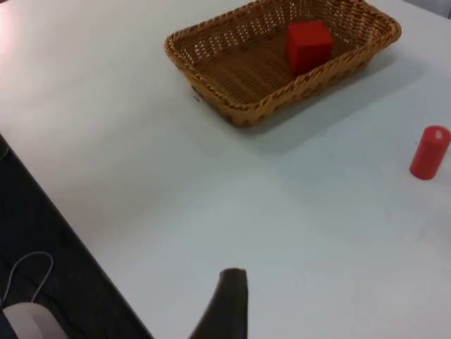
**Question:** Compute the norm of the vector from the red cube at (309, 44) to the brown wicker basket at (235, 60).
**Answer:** approx. 12.3 cm

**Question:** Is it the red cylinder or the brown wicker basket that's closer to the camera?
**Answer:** the red cylinder

